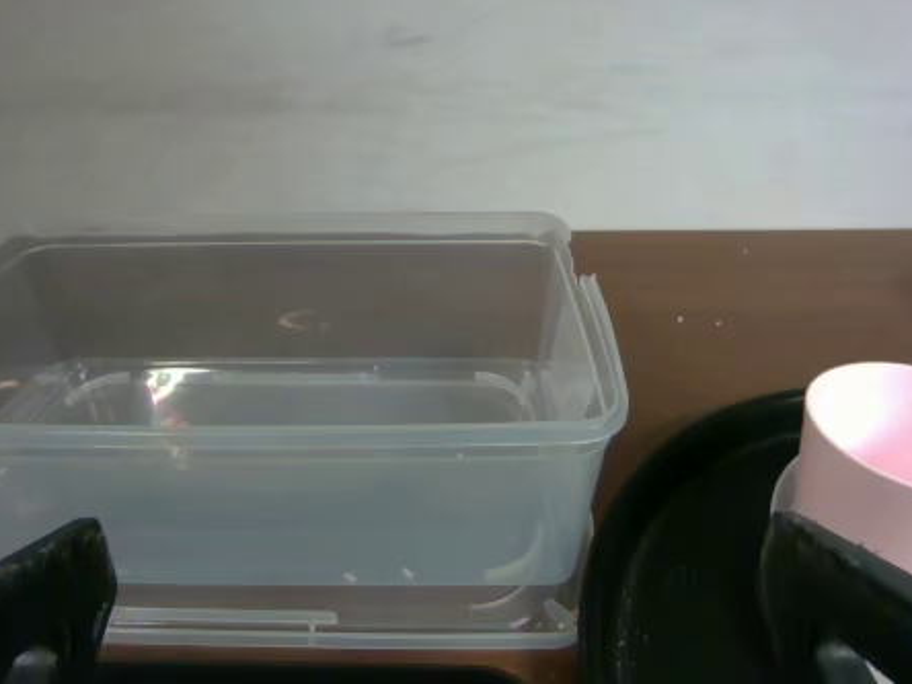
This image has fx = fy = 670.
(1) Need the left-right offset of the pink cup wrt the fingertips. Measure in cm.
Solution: From here, 15.4 cm to the right.
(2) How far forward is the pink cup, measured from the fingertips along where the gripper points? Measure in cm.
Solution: 10.2 cm or so.
